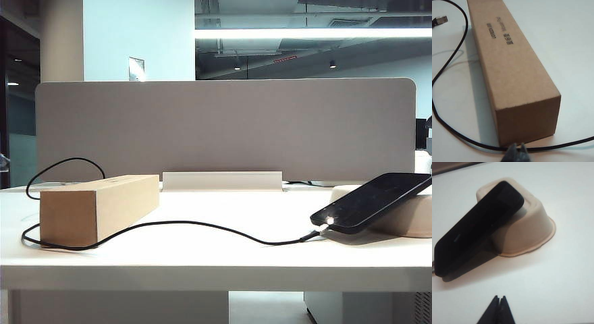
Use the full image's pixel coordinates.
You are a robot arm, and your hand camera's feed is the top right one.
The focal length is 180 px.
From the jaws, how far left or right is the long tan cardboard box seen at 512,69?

left 0.7in

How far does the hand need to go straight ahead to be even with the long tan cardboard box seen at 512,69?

approximately 4.7in

